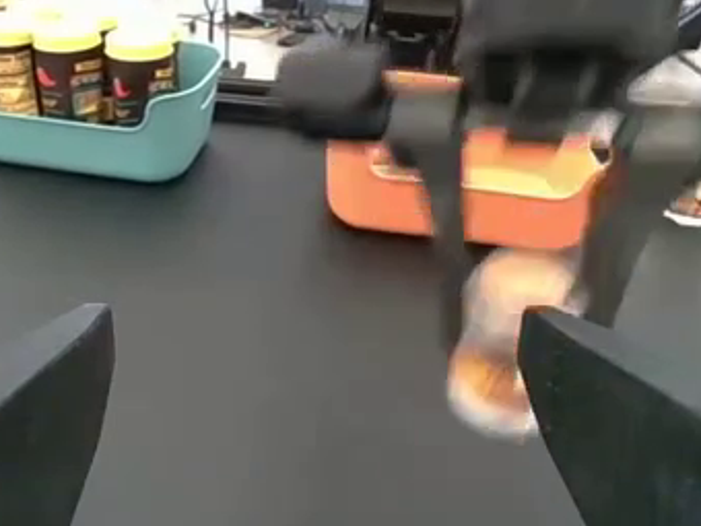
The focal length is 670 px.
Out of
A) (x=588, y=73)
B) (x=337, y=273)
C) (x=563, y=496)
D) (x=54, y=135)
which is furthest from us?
(x=54, y=135)

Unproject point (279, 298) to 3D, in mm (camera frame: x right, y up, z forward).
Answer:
(-46, -22, 420)

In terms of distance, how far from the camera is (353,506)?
0.999 ft

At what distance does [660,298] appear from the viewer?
477 mm

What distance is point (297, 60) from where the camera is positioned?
24.2 cm

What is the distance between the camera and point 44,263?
16.29 inches

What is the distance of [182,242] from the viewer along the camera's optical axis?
456mm

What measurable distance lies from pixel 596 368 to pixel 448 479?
24.9 cm

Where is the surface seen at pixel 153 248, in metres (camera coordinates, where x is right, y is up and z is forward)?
(-0.135, 0.010, 0.444)

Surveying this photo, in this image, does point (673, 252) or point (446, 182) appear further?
point (673, 252)

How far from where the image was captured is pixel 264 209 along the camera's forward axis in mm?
509

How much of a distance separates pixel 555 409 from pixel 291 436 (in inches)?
9.60

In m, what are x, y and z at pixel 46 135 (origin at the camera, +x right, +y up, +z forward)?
(-0.235, 0.099, 0.486)

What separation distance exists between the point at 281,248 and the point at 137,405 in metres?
0.169

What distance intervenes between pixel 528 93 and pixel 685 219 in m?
0.390

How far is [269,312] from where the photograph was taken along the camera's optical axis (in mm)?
407

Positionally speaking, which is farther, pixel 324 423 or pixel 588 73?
pixel 324 423

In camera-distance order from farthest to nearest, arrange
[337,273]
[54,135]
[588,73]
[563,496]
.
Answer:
1. [54,135]
2. [337,273]
3. [563,496]
4. [588,73]

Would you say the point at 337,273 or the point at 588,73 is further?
the point at 337,273

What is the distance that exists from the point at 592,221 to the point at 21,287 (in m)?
0.323

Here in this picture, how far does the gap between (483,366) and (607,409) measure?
0.159m

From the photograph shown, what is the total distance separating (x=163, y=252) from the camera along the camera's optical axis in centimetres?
44.4

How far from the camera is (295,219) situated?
19.67 inches
